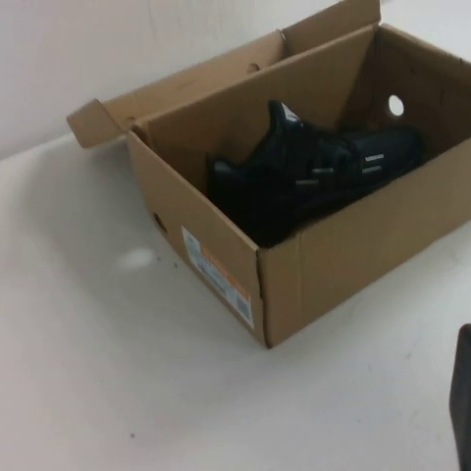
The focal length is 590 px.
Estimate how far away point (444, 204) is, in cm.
54.2
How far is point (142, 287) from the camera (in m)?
0.566
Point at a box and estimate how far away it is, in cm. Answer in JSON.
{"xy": [379, 246], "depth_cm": 50.7}
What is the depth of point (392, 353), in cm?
49.3
